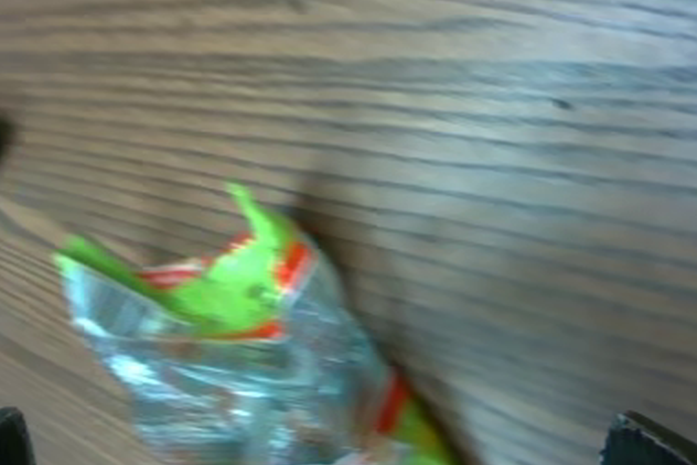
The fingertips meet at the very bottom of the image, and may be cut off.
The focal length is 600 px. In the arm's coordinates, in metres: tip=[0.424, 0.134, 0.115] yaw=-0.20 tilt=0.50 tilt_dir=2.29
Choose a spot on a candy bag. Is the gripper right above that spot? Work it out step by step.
Candy bag: at (275, 410)
Where the gripper would land: (457, 280)
Error right in the image ≈ -0.049 m
Error up in the image ≈ -0.039 m
Image right, in the arm's axes = (cos(yaw), sin(yaw)) = (cos(-0.20), sin(-0.20)) = (0.980, -0.199)
Image up, in the arm's axes = (-sin(yaw), cos(yaw)) = (0.199, 0.980)
Move = error right * image right + error up * image up = -0.049 * (0.980, -0.199) + (-0.039) * (0.199, 0.980) = (-0.056, -0.028) m
Goal = tip + move = (0.424, 0.134) + (-0.056, -0.028) = (0.368, 0.106) m
Length of the move = sqrt((-0.056)^2 + (-0.028)^2) = 0.063 m
Lined up (within 0.02 m)? 0.063 >= 0.02, so no
